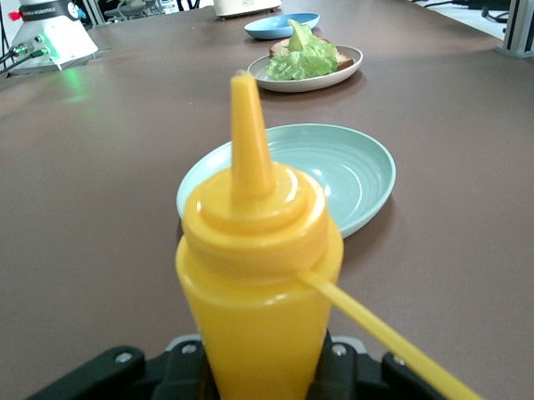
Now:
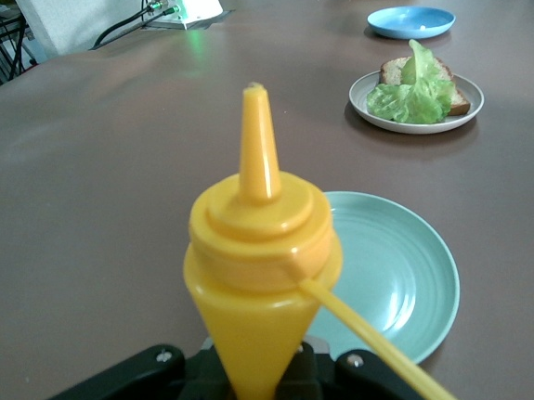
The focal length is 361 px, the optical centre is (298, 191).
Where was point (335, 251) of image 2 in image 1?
moved
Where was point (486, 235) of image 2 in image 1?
[399, 134]
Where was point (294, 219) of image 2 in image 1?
moved
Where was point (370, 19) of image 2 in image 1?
[247, 28]
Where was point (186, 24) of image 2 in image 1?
[60, 65]
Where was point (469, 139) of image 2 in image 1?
[361, 84]
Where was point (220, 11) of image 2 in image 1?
[95, 49]
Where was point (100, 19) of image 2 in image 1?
out of view
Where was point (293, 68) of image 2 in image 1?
[186, 74]
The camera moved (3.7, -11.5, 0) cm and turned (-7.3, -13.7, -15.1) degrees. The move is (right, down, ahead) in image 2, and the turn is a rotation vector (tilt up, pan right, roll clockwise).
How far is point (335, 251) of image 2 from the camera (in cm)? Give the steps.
Same point in image 1: it moved, so can't triangulate
Estimated depth ≈ 9.6 cm
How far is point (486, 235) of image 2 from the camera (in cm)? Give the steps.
Same point in image 1: (399, 134)
Lens distortion: small
Corrected for the turn = (399, 134) rotated by (7.3, 13.7, 15.1) degrees = (524, 122)
Shift in y = 122 − 235 = -113 px
Pixels from centre = 122 − 191 = -69 px
Depth = (focal length × move down − pixels from centre × move ahead) ÷ shift = (361 × (-11.5) − (-69) × 0) ÷ (-113) = (-4151.5 − 0) ÷ (-113) = -4151.5 ÷ (-113) = 36.7 cm
